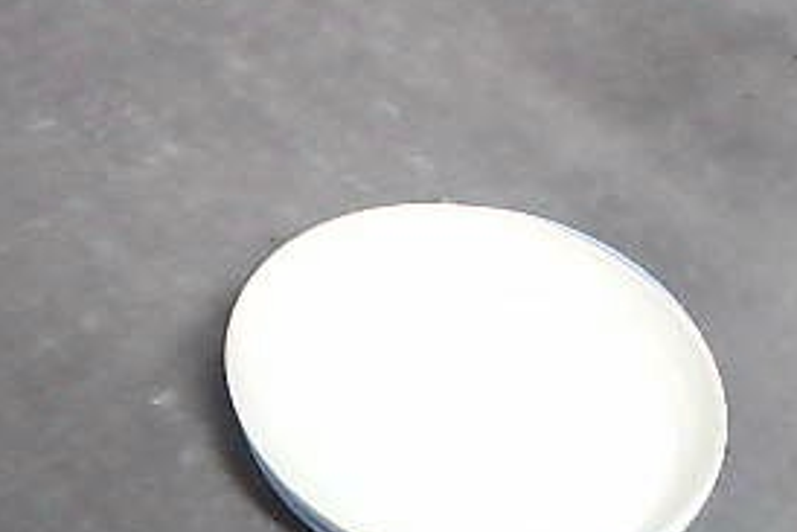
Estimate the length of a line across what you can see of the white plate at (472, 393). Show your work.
Physical size ≈ 19.8 cm
Opposite edges: (234, 399), (722, 399)
Size in pixels = 722 - 234 = 488 px
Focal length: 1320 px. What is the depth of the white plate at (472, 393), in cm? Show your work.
Distance = focal length × physical size / size in pixels = 1320 × 19.8 / 488 = 53.6 cm
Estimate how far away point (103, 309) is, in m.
0.559
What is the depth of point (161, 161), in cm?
62.1
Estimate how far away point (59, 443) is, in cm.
51.2
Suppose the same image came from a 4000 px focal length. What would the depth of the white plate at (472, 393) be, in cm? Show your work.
Distance = focal length × physical size / size in pixels = 4000 × 19.8 / 488 = 162.3 cm
